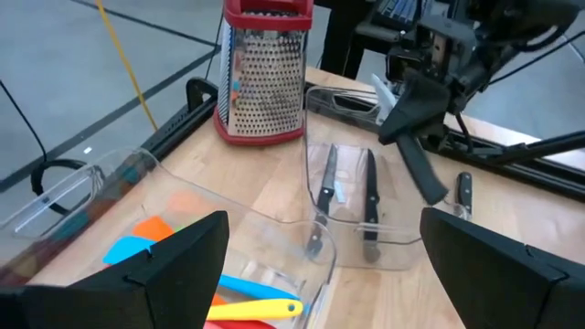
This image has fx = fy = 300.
**what sideways move puts the gripper in line with the yellow spatula at (267, 309)? Answer in metres.**
0.036 left

**what sideways move puts the gripper in line with the knife at (327, 188)? Answer in metres.**
0.037 right

**what sideways move puts the gripper in line with the red-topped metal box grater at (267, 24)? Answer in metres.**
0.046 left

**what sideways move puts the gripper in line with the blade at (332, 159)? Answer in metres.**
0.051 right

